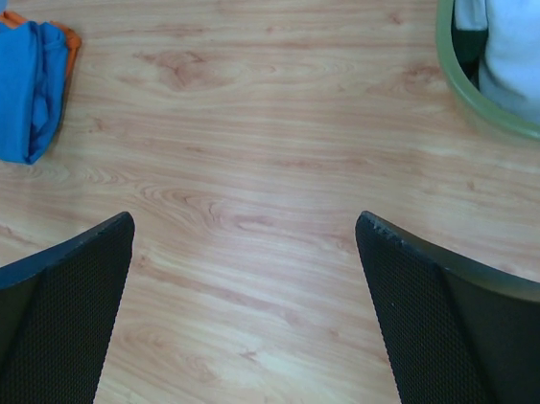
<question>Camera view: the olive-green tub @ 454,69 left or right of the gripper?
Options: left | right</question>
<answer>right</answer>
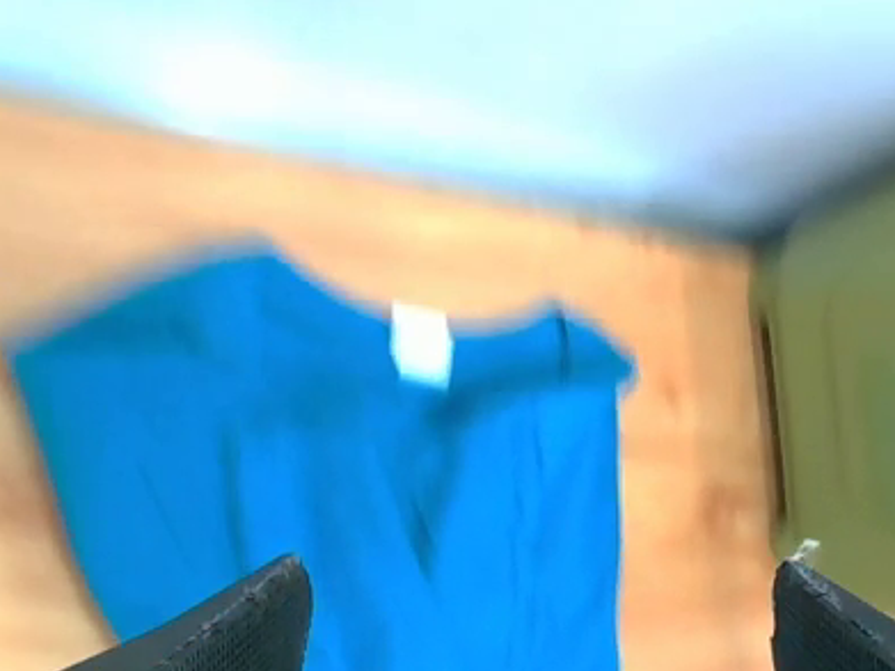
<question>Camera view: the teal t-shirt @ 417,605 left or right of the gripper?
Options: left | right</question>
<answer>left</answer>
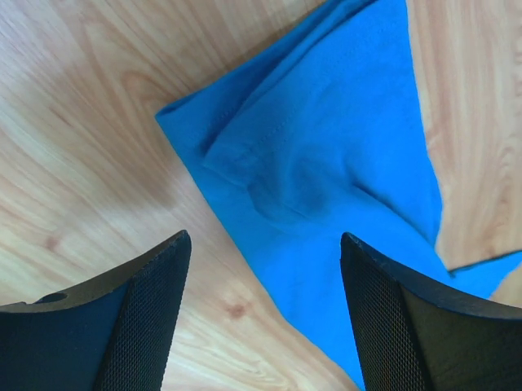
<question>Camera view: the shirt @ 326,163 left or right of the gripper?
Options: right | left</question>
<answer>right</answer>
